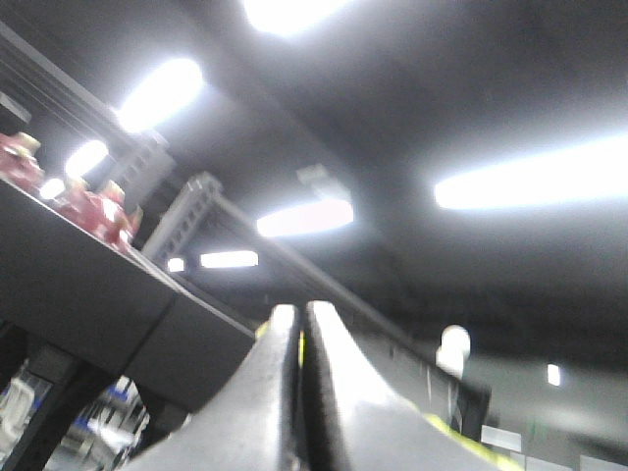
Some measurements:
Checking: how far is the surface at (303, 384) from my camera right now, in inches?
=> Looking through the camera, the surface at (303, 384) is about 4.2 inches away.
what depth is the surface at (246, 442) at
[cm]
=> The surface at (246, 442) lies at roughly 6.4 centimeters from the camera.
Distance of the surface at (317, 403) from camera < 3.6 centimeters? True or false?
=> False
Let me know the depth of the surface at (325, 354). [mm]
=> Seen from the camera, the surface at (325, 354) lies at a depth of 92 millimeters.
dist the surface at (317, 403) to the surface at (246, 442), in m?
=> The real-world distance between the surface at (317, 403) and the surface at (246, 442) is approximately 0.027 meters.
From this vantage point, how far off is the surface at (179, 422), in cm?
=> In camera coordinates, the surface at (179, 422) has a depth of 53.3 centimeters.
